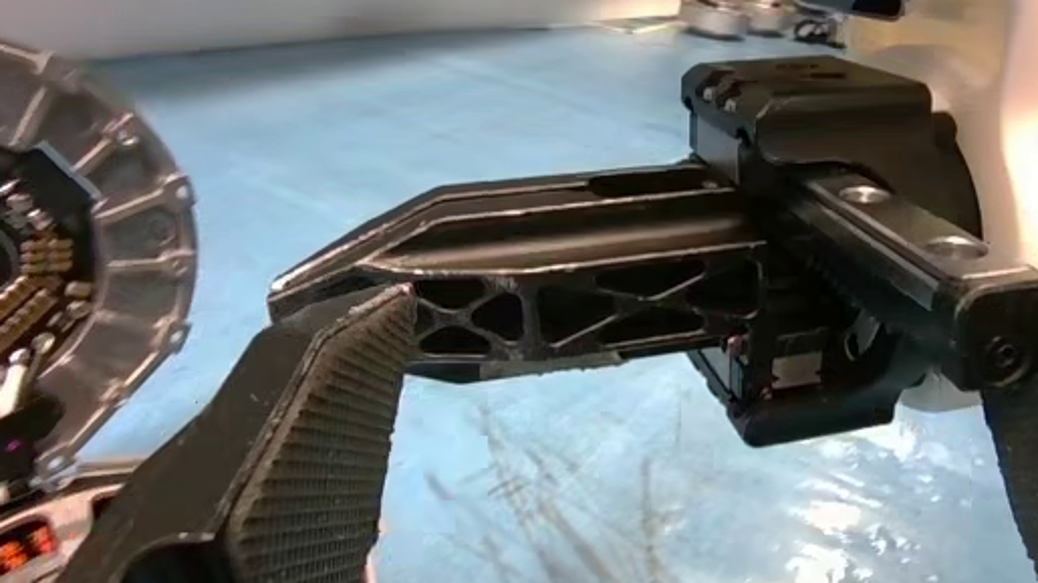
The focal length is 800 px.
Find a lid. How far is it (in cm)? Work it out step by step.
Position in the image: (81, 196)
Edges: (84, 73), (84, 440)
Size in pixels = 440 − 73 = 367 px
Physical size ≈ 7.8 cm
Depth = focal length × physical size / size in pixels = 800 × 7.8 / 367 = 17.0 cm
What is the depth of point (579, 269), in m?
0.108
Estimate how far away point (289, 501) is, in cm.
6.8
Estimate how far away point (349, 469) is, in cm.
8.1
